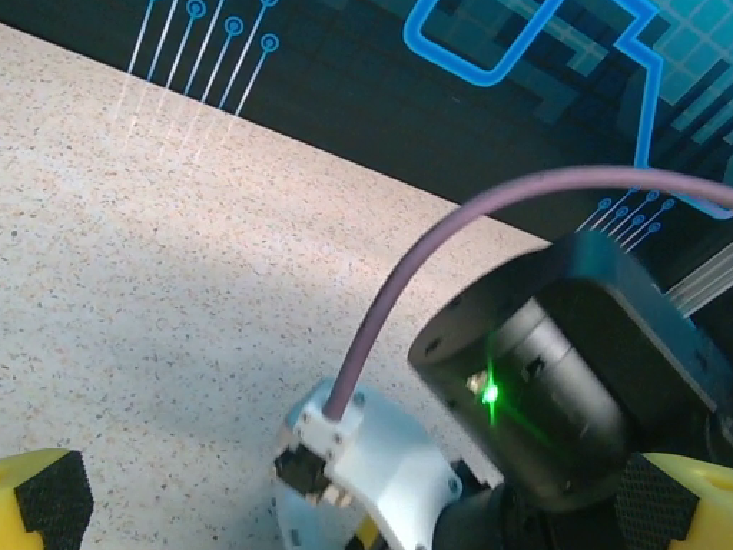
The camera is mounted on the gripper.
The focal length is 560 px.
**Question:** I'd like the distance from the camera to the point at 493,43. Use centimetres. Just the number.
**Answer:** 58.3

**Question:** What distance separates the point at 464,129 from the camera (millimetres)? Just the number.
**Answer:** 652

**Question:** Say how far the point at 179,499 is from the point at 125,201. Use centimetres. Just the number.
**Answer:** 23.0

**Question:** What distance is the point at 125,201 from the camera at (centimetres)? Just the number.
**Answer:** 41.7

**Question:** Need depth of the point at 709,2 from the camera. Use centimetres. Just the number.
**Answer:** 59.1

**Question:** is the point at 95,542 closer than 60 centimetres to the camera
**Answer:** yes

